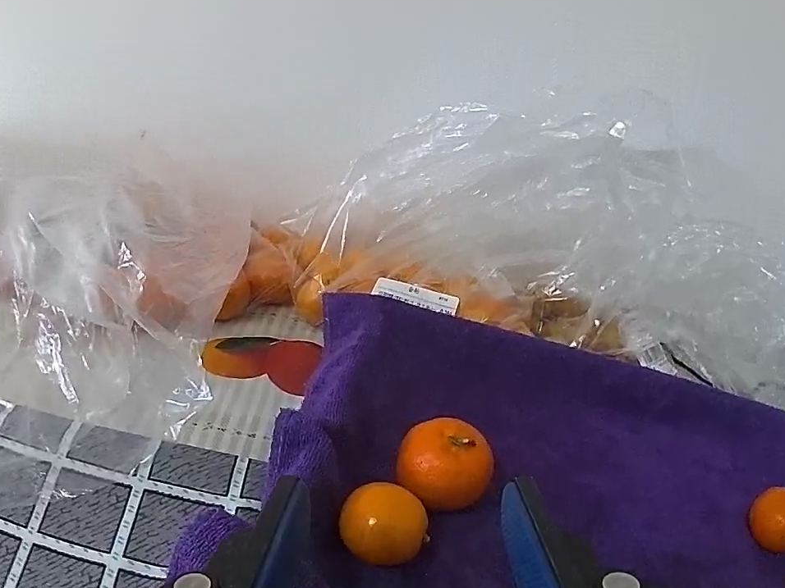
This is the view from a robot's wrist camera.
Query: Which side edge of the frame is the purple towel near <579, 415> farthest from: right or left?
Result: Left
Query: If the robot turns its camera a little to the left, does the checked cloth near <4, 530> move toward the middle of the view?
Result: Yes
